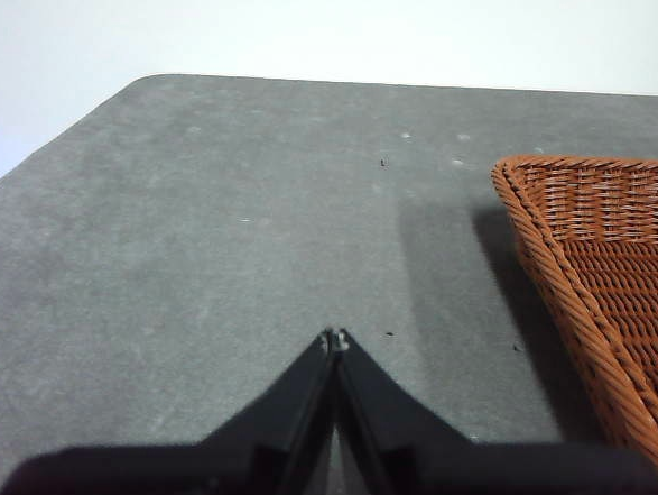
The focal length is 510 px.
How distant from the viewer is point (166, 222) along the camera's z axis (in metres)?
0.397

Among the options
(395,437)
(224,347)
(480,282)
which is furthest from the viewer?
(480,282)

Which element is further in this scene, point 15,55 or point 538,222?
point 15,55

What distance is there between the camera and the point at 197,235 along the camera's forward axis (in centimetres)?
38.5

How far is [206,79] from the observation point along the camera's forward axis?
2.372 feet

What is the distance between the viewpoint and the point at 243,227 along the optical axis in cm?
39.6

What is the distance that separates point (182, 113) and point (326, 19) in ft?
0.768

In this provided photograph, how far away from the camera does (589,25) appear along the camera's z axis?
661 millimetres

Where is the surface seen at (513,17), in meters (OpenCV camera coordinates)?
(0.241, -0.300, 0.661)

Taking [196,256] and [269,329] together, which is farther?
[196,256]

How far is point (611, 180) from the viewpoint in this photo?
1.218 feet

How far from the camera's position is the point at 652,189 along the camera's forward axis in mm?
372

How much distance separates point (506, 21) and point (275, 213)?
459 millimetres

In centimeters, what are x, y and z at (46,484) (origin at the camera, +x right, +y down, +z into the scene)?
(-2.9, 2.4, 5.2)

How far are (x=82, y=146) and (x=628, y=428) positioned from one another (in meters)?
0.508

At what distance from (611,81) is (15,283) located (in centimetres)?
73.9

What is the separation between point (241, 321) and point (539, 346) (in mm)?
176

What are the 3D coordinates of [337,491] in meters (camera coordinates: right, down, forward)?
(0.004, 0.106, 0.223)

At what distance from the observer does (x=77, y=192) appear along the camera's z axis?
0.433 meters

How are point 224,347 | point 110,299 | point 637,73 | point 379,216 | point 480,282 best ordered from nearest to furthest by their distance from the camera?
point 224,347
point 110,299
point 480,282
point 379,216
point 637,73

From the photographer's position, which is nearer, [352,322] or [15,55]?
[352,322]

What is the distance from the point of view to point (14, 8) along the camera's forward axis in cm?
67.4

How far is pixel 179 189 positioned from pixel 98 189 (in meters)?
0.068
